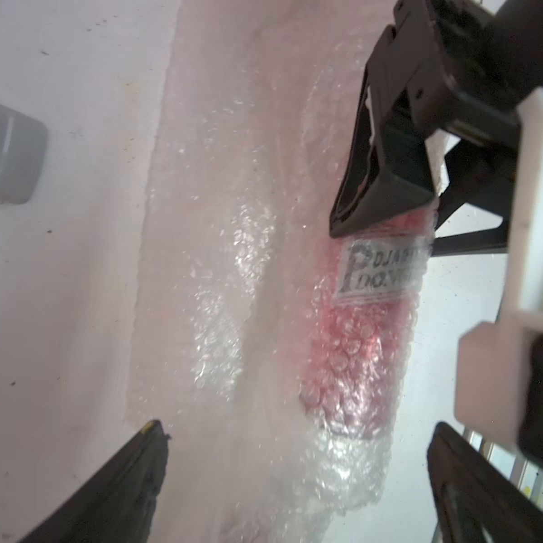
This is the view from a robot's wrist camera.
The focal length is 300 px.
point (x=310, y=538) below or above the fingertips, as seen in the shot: below
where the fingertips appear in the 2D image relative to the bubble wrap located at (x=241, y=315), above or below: below
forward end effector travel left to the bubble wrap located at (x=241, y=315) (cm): 11.0
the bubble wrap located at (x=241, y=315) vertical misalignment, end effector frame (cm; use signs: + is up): -3.4
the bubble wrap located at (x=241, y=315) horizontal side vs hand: left
